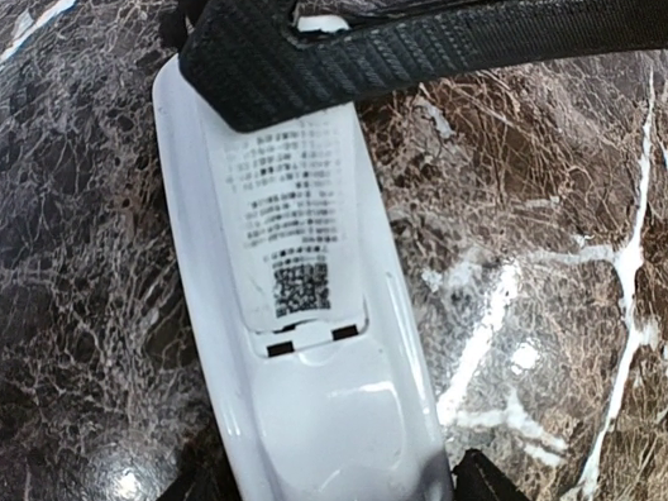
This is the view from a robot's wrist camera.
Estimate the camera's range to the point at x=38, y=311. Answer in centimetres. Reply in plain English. The point at x=38, y=311 appears at a camera distance of 9.6 centimetres.
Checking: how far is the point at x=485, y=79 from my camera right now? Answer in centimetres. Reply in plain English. The point at x=485, y=79 sits 13.0 centimetres from the camera.
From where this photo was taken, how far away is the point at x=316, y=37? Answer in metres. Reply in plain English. The z-distance from the camera to the point at x=316, y=37 is 0.053 metres.
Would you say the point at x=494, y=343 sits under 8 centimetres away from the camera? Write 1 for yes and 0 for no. 0
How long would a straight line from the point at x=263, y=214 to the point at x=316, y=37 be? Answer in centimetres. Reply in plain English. The distance separating the point at x=263, y=214 and the point at x=316, y=37 is roughly 3.9 centimetres.
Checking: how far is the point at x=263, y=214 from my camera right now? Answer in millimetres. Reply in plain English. The camera is separated from the point at x=263, y=214 by 84 millimetres.
